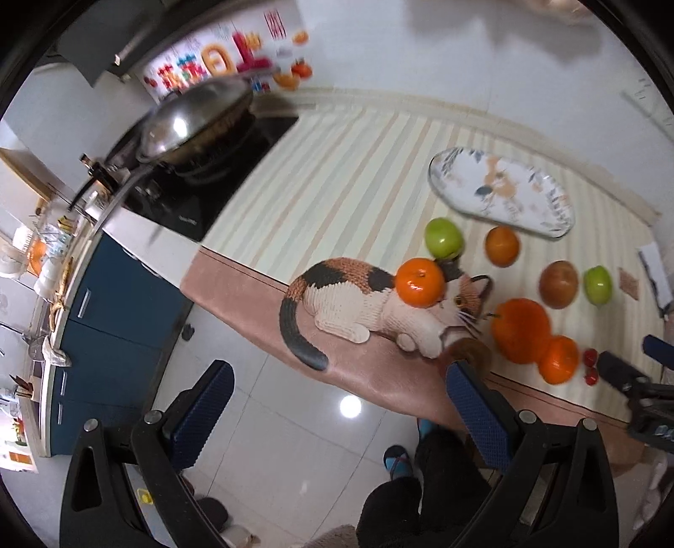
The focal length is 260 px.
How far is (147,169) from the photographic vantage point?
0.41m

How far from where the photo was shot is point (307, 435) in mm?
984

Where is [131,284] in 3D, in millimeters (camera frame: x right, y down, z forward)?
(-935, -7, 889)

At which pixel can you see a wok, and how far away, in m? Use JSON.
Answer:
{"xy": [194, 122], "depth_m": 0.371}

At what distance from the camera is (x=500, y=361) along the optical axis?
27.9cm

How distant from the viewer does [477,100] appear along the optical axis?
373 millimetres

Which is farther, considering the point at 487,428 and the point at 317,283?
the point at 317,283

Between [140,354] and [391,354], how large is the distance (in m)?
1.35

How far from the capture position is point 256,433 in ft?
3.34

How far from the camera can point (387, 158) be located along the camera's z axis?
1.437 feet

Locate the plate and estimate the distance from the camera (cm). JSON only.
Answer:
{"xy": [501, 192], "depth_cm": 36.0}

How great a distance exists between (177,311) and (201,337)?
19.8cm

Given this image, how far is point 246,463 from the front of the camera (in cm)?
97.2

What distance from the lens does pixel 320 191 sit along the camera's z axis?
17.15 inches

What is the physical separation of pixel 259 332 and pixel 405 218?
27.9 centimetres

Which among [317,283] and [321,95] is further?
[321,95]

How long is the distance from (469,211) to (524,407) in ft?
0.96

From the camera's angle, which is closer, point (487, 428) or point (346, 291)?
point (487, 428)

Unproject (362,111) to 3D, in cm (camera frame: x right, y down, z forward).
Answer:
(5.5, -41.6, 51.4)
